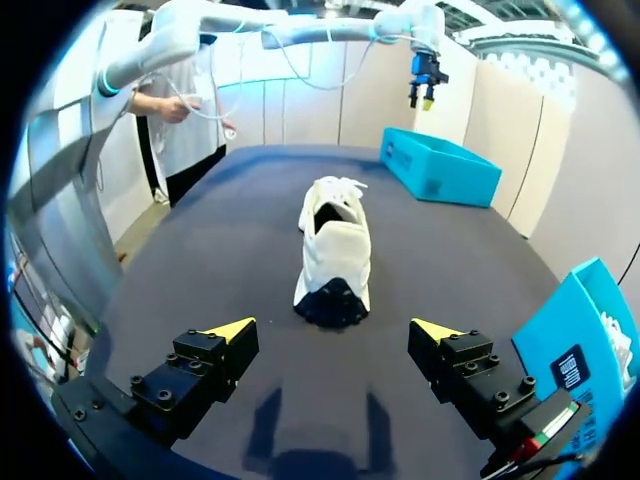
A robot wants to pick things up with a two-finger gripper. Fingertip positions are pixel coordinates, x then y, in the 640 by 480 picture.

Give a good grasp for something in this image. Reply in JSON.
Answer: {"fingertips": [[297, 229], [373, 233]]}

